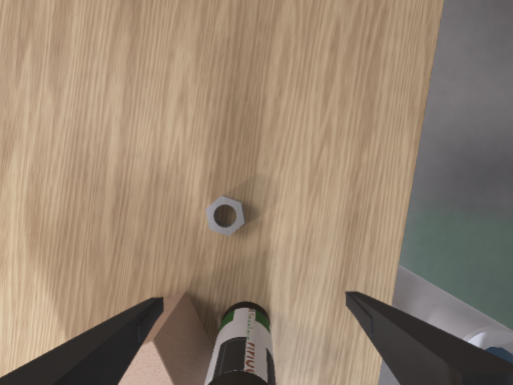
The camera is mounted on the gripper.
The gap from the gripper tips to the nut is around 142 mm.
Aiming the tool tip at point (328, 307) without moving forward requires 87 mm to the right and 74 mm down.
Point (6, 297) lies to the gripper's left.
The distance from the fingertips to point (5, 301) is 340 mm.
